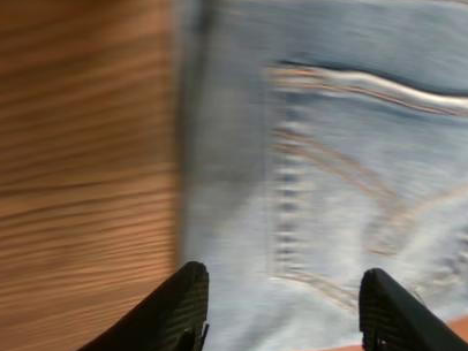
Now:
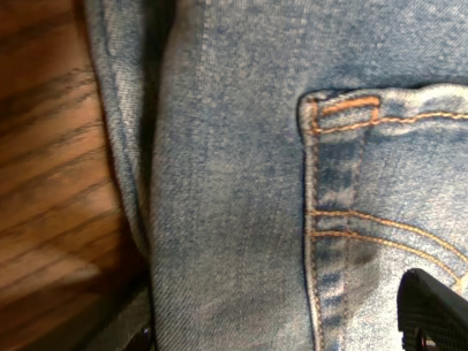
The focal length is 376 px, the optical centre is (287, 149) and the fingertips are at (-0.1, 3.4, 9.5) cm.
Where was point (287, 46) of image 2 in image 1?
[261, 37]
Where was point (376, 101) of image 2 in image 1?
[313, 74]
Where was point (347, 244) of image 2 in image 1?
[299, 159]
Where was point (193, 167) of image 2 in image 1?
[209, 91]
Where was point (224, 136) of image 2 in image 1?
[224, 77]
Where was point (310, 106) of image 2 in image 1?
[267, 69]
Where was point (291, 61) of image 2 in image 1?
[263, 45]
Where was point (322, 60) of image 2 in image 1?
[281, 46]
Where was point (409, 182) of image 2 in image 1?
[345, 130]
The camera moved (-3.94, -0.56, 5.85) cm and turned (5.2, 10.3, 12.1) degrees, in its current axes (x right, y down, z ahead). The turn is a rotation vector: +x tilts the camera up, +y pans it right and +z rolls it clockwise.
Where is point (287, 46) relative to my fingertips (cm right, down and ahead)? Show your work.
In image 1: (261, 37)
Lens distortion: small
Without the rotation = (261, 37) rotated by (-5.2, -10.3, -12.1) degrees = (173, 85)
Disparity in x = 173 − 287 = -114 px
Pixels from centre = 173 − 287 = -114 px
Depth = (focal length × move right − pixels from centre × move ahead) / disparity = (376 × (-3.94) − (-114) × 5.85) / (-114) = (-1481.44 − (-666.9)) / (-114) = -814.54 / (-114) = 7.1 cm
Right of the camera = (x − centre x) × depth / focal length = (287 − 287) × 7.1 / 376 = 0.0 cm
Down from the camera = (y − centre y) × depth / focal length = (46 − 149) × 7.1 / 376 = -1.9 cm
Offset = (right, down, depth) − fingertips = (0.0, -1.9, 7.1) − (-0.1, 3.4, 9.5) = (0.1, -5.3, -2.4) cm
Between the fingers? no
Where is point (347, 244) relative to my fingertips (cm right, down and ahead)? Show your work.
In image 1: (299, 159)
Lens distortion: small
Without the rotation = (299, 159) rotated by (-5.2, -10.3, -12.1) degrees = (237, 198)
Disparity in x = 237 − 347 = -110 px
Pixels from centre = 237 − 287 = -50 px
Depth = (focal length × move right − pixels from centre × move ahead) / disparity = (376 × (-3.94) − (-50) × 5.85) / (-110) = (-1481.44 − (-292.5)) / (-110) = -1188.94 / (-110) = 10.8 cm
Right of the camera = (x − centre x) × depth / focal length = (347 − 287) × 10.8 / 376 = 1.7 cm
Down from the camera = (y − centre y) × depth / focal length = (244 − 149) × 10.8 / 376 = 2.7 cm
Offset = (right, down, depth) − fingertips = (1.7, 2.7, 10.8) − (-0.1, 3.4, 9.5) = (1.8, -0.7, 1.3) cm
Between the fingers? maybe
